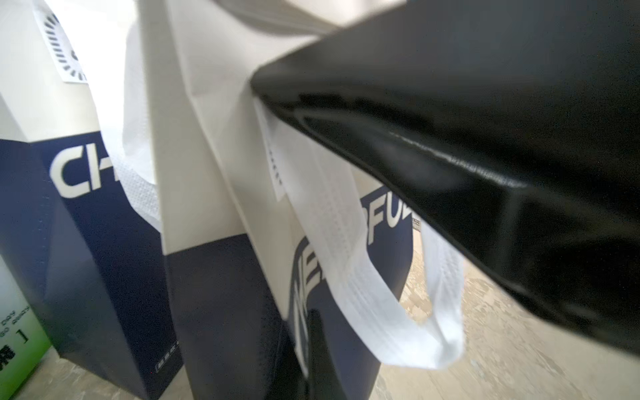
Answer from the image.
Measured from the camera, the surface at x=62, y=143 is 0.100 m away.
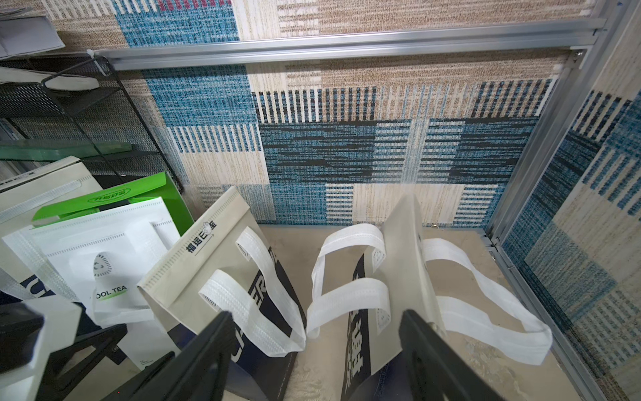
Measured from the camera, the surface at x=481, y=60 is 0.386 m away.
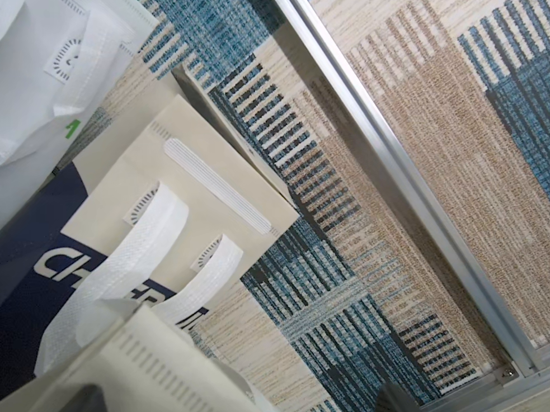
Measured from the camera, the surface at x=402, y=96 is 0.489 m away.
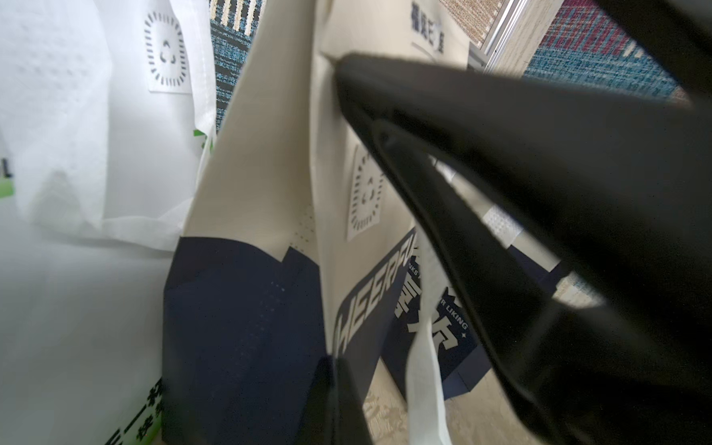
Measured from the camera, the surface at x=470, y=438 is 0.282 m away.
